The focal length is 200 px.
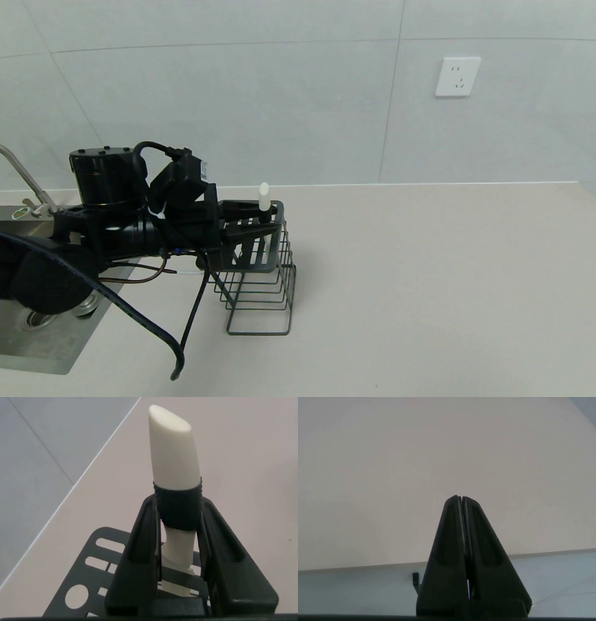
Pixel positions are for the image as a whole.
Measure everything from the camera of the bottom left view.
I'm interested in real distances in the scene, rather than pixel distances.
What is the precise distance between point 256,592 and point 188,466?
0.049 m

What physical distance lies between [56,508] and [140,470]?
0.248 m

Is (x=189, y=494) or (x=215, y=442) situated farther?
(x=215, y=442)

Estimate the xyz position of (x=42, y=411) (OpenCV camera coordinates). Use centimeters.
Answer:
(-24.7, -22.8, 48.5)

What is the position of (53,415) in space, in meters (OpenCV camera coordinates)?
(-0.234, -0.230, 0.512)

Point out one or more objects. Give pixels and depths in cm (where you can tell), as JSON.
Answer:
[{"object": "white handle", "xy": [174, 447], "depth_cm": 7.2}, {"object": "slotted plate", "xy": [91, 574]}]

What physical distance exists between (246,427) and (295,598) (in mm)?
484

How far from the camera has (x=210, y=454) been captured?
1.773ft

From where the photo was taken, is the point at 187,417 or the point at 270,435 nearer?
the point at 270,435

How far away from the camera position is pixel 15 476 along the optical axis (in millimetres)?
448

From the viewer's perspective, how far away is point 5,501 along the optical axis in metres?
0.434

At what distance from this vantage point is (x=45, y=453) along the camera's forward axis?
50.6 centimetres

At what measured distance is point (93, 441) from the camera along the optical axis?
65.0 cm

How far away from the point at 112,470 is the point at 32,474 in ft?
0.685

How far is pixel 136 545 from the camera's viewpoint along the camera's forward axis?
79mm

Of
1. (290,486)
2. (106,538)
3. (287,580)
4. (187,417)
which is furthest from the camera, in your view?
(187,417)

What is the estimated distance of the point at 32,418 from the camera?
466 mm

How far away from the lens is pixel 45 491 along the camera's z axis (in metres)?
0.517
